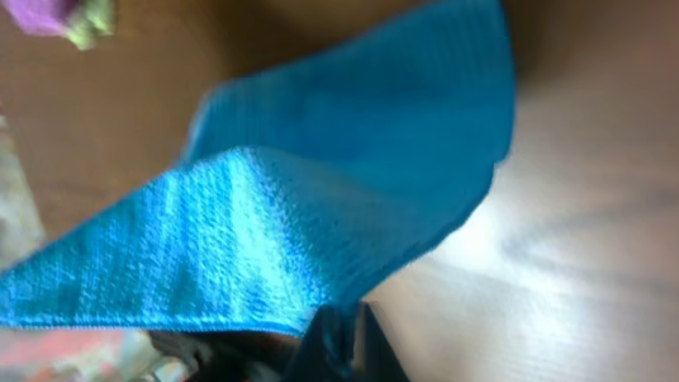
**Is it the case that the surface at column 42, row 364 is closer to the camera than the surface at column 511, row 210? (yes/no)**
No.

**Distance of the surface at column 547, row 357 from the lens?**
0.302 meters.

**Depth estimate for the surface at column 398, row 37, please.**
0.278 meters.

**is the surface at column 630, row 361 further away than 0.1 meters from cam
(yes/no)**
Yes.

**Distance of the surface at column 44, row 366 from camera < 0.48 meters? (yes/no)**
No.

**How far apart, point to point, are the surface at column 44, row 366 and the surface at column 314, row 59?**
1.163 meters.

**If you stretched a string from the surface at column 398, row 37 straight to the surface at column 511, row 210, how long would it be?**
0.141 meters.

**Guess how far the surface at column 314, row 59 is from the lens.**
0.330 meters.

